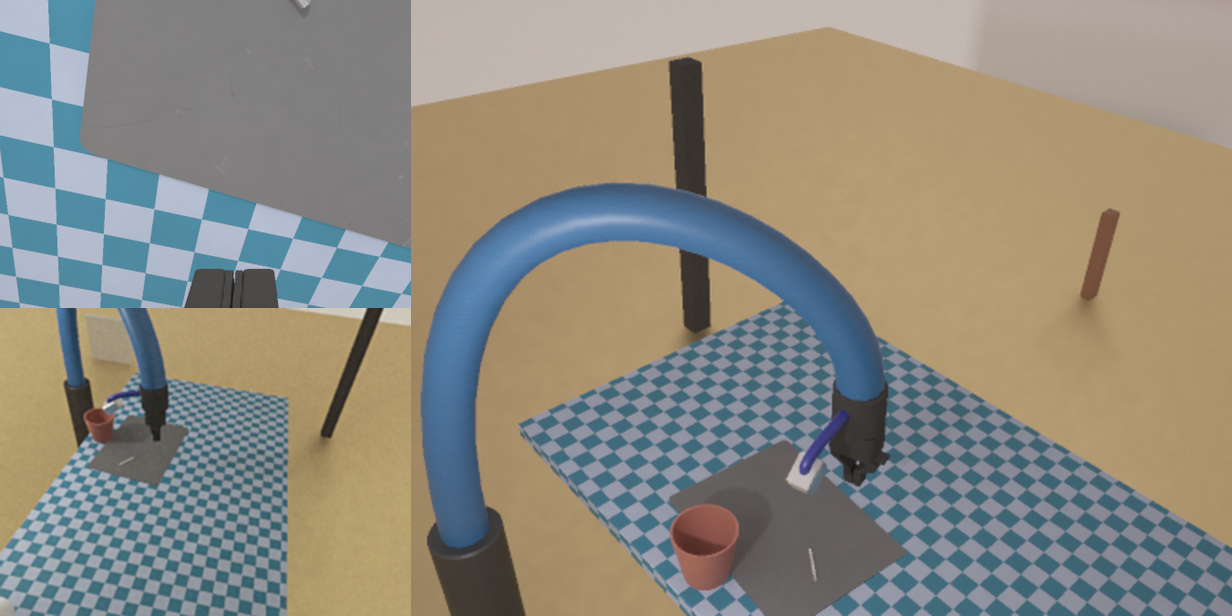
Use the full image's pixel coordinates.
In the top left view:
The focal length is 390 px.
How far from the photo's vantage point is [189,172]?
0.673ft

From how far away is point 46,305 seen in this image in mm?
282

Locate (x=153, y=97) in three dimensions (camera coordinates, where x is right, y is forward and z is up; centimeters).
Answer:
(-2.3, 18.6, 2.6)

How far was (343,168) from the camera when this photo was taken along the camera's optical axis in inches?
7.50

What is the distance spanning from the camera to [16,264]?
26.4cm

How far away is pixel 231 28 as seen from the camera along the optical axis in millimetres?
164

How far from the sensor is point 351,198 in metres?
0.20

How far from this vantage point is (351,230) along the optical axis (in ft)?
0.69

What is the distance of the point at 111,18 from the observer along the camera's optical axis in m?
0.17

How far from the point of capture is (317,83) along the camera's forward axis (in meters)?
0.17
